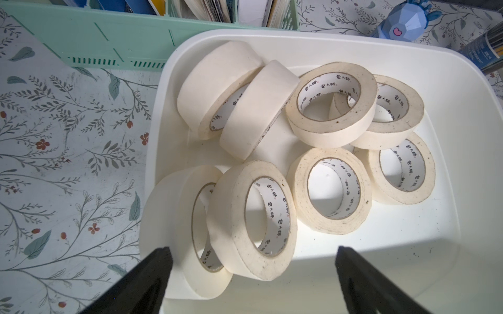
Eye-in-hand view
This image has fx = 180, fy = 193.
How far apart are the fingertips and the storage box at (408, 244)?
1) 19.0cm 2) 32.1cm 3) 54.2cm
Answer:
2
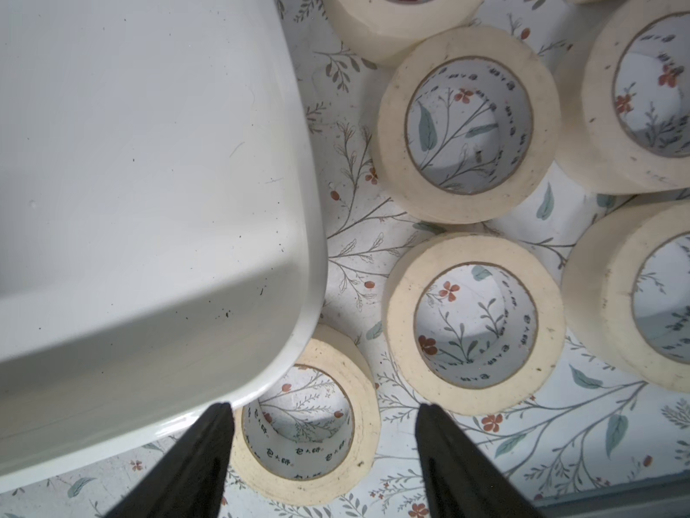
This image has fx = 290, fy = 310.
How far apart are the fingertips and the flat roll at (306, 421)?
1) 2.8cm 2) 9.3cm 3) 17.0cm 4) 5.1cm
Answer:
3
